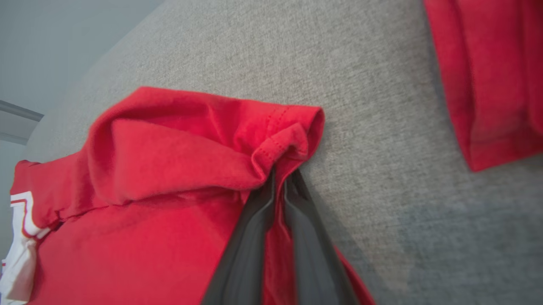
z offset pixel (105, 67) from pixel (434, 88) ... 178 mm
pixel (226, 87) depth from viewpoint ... 127 mm
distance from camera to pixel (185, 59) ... 157 mm
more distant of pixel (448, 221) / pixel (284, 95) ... Pixel (284, 95)
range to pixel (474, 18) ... 47 mm
